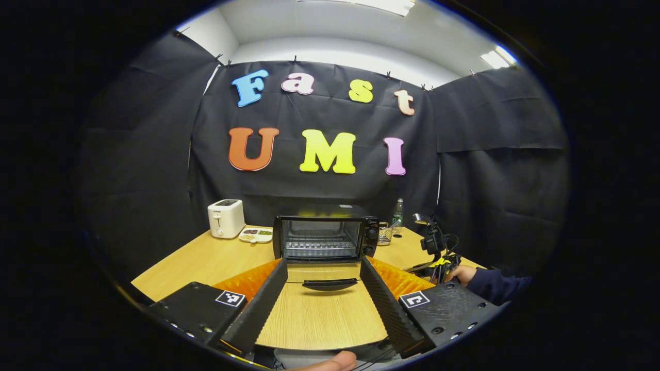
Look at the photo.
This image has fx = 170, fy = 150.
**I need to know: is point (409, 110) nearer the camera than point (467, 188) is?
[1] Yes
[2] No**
2

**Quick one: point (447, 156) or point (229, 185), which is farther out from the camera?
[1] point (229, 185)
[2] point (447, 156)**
2

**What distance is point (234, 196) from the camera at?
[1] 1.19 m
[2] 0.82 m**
2

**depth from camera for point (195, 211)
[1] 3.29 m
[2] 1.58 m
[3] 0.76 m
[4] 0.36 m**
3

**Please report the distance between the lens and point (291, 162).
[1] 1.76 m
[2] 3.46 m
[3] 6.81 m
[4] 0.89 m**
4

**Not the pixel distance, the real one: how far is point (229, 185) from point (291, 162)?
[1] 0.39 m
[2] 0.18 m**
1

